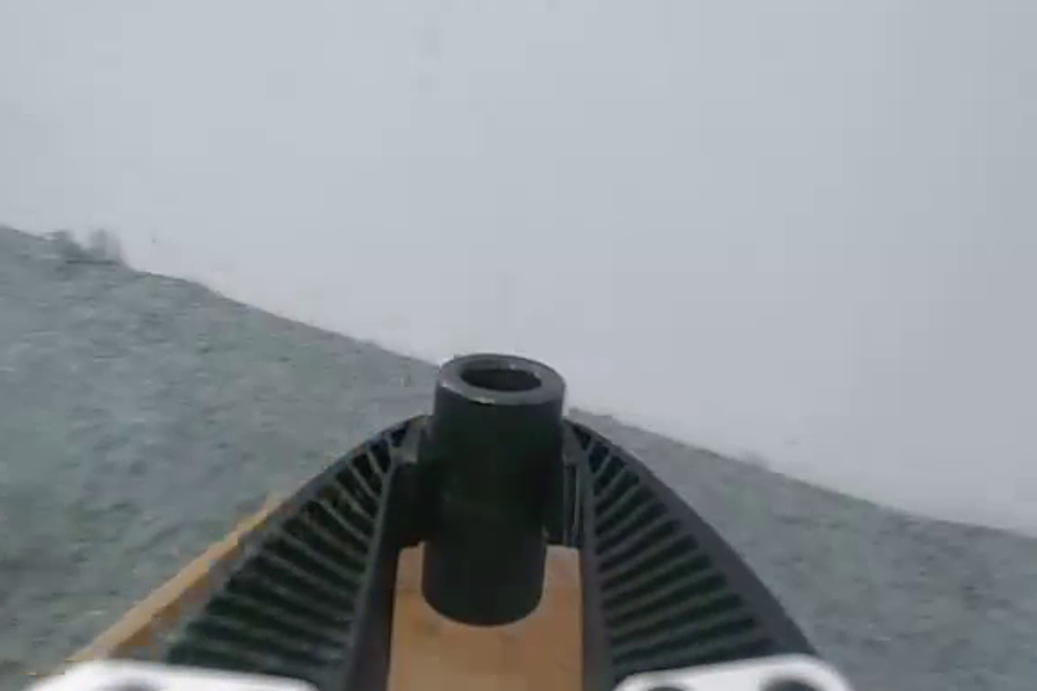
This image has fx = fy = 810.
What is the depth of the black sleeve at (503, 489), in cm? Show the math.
Real size ≈ 1.9 cm
Endpoints: (421, 488), (560, 490)
Apparent size = √((560 - 421)² + (490 - 488)²) = 139 px
Depth = focal length · real size / apparent size = 810 · 1.9 / 139 = 11.1 cm
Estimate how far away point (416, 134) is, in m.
0.36
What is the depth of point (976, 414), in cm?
33.6
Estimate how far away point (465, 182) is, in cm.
35.9
